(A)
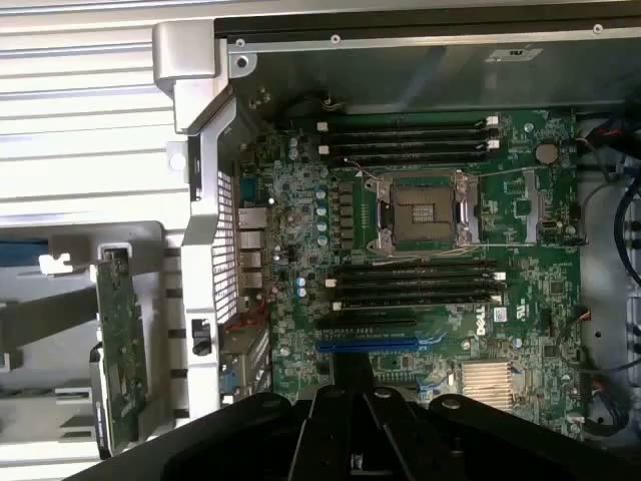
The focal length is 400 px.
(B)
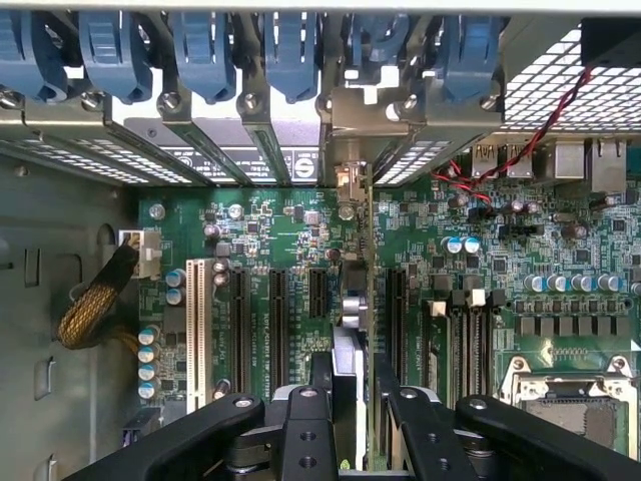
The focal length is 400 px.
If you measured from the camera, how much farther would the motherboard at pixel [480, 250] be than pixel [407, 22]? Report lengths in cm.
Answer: about 12.6 centimeters
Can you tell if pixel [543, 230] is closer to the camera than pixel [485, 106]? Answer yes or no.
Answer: no
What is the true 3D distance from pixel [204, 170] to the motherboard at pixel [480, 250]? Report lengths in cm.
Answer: about 14.7 centimeters
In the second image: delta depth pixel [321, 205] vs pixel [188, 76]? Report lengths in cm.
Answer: about 12.3 centimeters
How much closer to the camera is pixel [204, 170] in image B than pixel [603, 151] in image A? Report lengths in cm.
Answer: 19.2 centimeters
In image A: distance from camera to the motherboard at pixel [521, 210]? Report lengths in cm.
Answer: about 35.4 centimeters
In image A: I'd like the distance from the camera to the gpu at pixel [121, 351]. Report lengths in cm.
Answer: about 31.8 centimeters
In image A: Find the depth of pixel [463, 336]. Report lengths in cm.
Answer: about 35.7 centimeters
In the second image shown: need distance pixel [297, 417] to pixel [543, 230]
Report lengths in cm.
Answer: about 17.9 centimeters
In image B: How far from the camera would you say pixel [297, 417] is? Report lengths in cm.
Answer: about 9.4 centimeters
